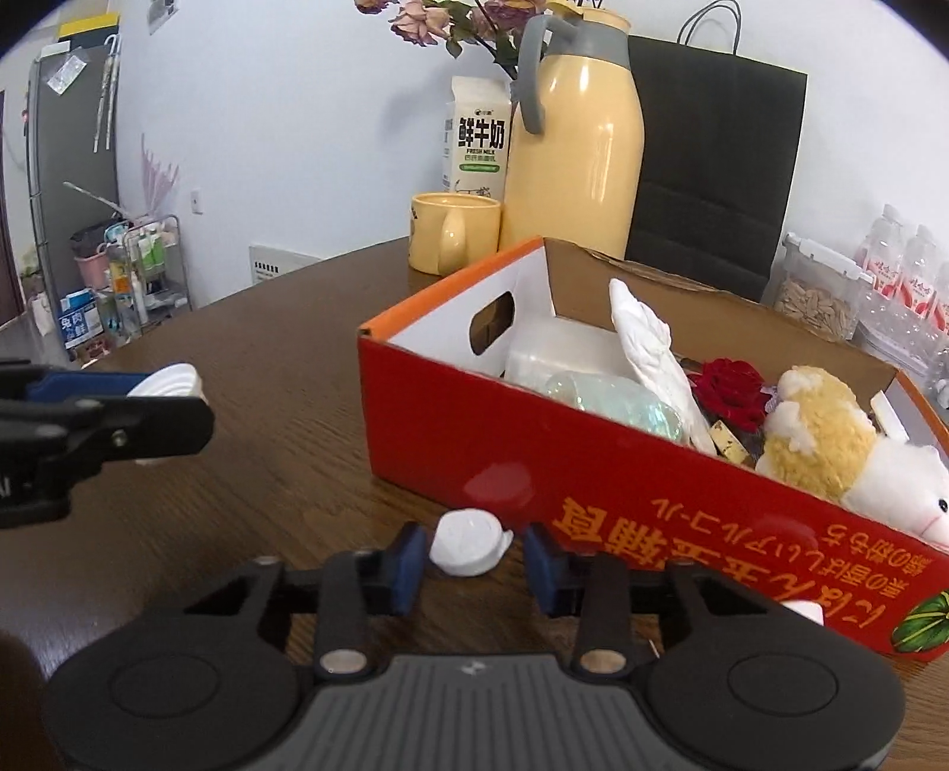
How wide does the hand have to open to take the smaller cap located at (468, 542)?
0.029 m
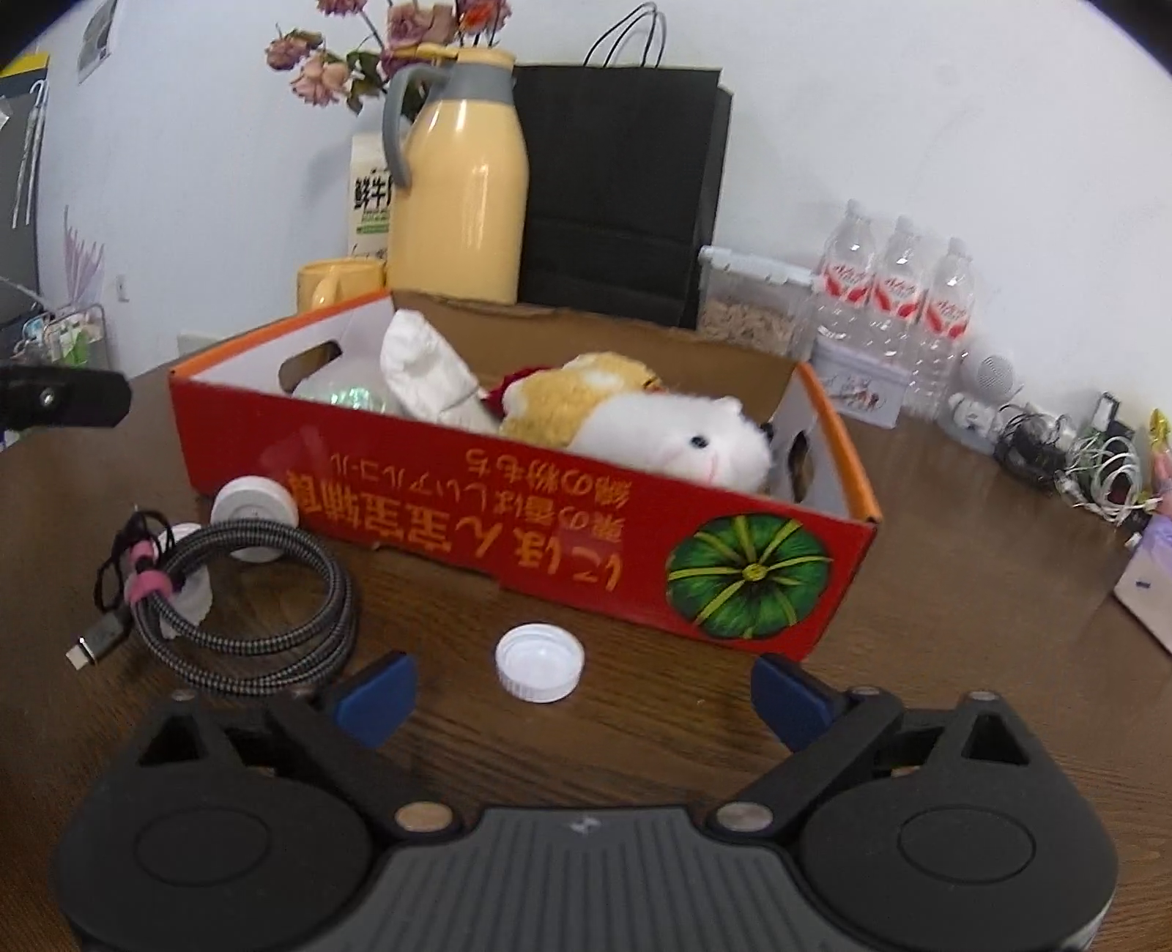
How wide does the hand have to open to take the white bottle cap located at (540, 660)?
0.031 m
